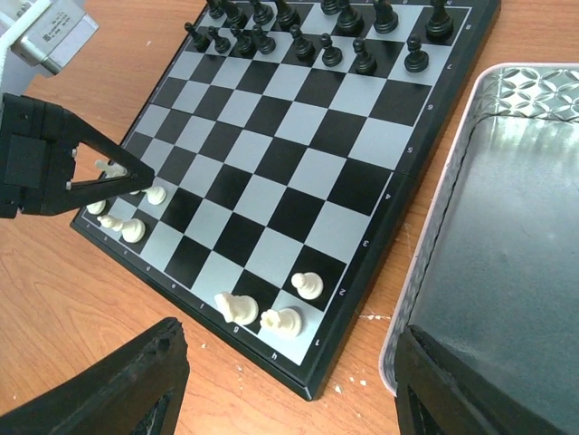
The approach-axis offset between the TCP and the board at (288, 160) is 17.3 centimeters.
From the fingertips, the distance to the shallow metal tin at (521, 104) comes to 18.9 centimeters.
